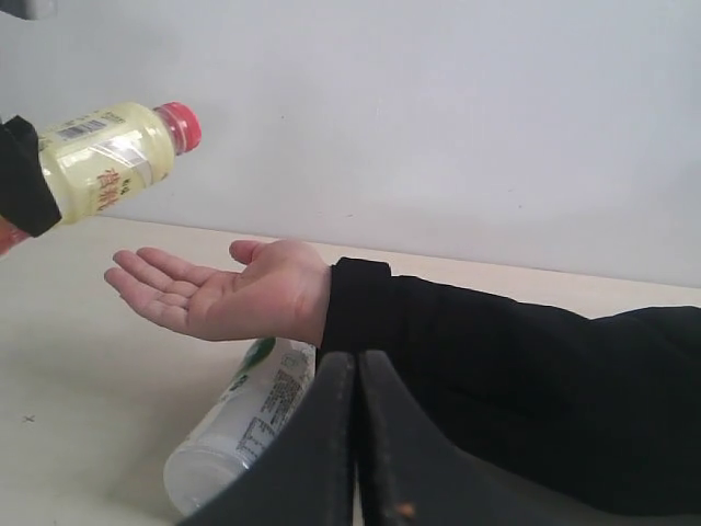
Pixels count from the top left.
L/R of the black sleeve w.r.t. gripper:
Right.
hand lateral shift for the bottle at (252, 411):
Left: 59 millimeters.
